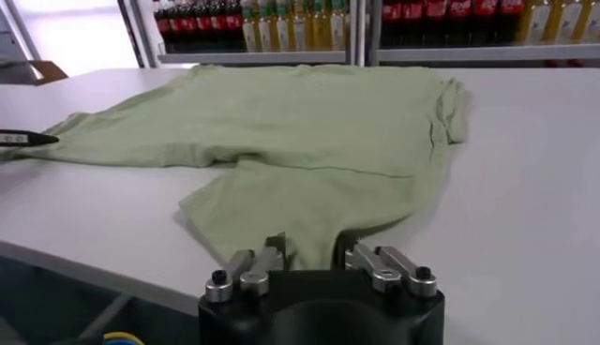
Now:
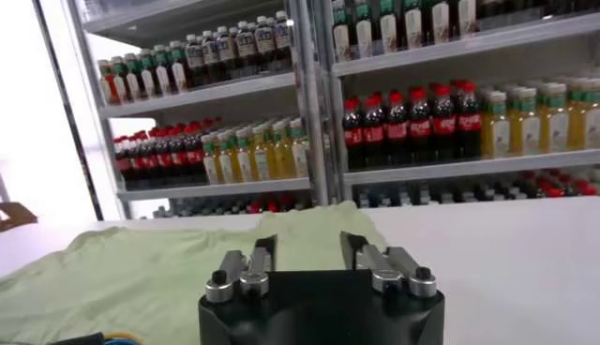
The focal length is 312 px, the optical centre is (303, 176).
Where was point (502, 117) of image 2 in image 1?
[545, 2]
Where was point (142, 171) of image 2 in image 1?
[181, 33]
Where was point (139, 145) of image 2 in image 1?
[177, 6]
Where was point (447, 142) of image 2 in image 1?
[484, 25]
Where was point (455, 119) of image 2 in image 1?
[497, 1]
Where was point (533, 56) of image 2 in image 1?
out of view
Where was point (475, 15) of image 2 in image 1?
out of view
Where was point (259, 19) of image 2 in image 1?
out of view
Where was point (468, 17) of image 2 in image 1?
out of view
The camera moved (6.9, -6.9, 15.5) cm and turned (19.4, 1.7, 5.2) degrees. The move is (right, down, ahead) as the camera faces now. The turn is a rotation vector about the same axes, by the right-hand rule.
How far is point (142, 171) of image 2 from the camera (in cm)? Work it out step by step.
Same point in image 1: (181, 33)
Lens distortion: small
Corrected for the turn = (181, 33) rotated by (-19.4, -1.7, -5.2) degrees = (174, 157)
Shift in x = 174 − 142 = 32 px
Pixels from centre = 174 − 303 = -129 px
Depth = (focal length × move right − pixels from centre × move ahead) / shift = (312 × 6.9 − (-129) × 15.5) / 32 = (2152.8 − (-1999.5)) / 32 = 4152.3 / 32 = 129.8 cm
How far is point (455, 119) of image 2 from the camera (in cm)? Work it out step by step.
Same point in image 1: (497, 1)
Lens distortion: small
Corrected for the turn = (497, 1) rotated by (-19.4, -1.7, -5.2) degrees = (452, 110)
Shift in y = 110 − 119 = -9 px, too small to triangulate
Estimated depth ≈ 94.2 cm
